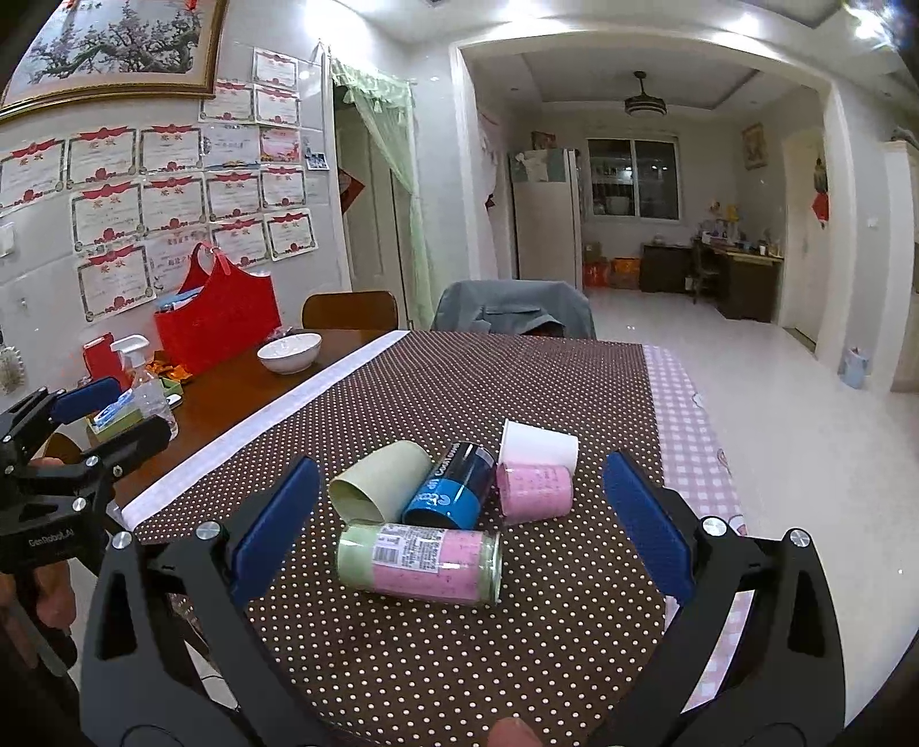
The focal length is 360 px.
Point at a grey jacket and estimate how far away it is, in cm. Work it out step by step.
Location: (513, 310)
Opposite edges: (438, 303), (591, 311)
Size in pixels = sqrt((591 - 438)**2 + (311 - 303)**2) = 153 px
Physical size ~ 48.9 cm
Depth = focal length * physical size / size in pixels = 360 * 48.9 / 153 = 115.1 cm
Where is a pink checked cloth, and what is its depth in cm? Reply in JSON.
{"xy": [688, 425], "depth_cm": 43.9}
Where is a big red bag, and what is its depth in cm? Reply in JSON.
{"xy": [221, 321], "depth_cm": 88.4}
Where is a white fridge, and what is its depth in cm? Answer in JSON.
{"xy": [545, 212], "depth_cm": 352.6}
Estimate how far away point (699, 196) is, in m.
3.633
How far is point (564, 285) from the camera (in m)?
1.030
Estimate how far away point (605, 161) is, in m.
4.033
